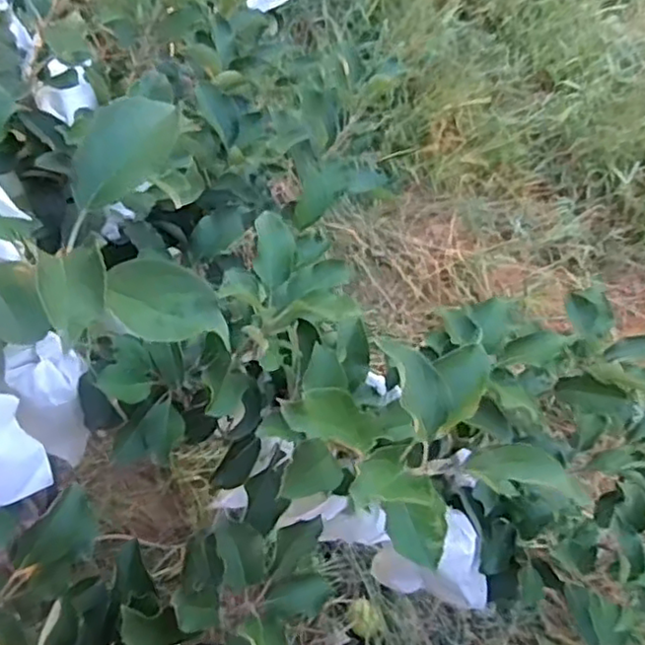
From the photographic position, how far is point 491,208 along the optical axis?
182.9cm

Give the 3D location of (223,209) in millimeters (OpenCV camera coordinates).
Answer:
(-105, -116, 705)

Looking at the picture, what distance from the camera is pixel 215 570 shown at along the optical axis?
49.3 cm

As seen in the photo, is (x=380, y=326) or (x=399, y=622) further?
(x=380, y=326)

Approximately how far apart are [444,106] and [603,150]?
0.436 metres

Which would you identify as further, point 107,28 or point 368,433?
point 107,28

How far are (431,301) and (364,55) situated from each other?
85.1 cm

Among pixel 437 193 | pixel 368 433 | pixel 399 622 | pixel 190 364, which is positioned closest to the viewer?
pixel 368 433

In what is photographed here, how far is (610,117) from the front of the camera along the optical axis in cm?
193.6

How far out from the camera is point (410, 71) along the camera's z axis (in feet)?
6.248

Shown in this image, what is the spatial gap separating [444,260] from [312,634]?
2.968ft

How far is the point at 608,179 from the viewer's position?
1858mm

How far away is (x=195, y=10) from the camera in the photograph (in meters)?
0.852

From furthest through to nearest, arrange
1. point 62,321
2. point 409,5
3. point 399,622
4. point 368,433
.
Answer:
point 409,5 > point 399,622 > point 368,433 > point 62,321

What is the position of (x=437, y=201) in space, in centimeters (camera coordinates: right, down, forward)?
(28.7, -30.2, 178.8)

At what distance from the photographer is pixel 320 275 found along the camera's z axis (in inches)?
22.47

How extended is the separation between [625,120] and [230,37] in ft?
4.742

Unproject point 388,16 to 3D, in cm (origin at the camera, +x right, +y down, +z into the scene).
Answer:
(17.7, -85.9, 202.0)

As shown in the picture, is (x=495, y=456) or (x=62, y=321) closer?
(x=62, y=321)

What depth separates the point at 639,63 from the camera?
208.9 cm

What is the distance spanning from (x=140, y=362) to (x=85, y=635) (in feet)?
0.745

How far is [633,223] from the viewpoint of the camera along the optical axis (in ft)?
5.906

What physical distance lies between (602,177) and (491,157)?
0.296m
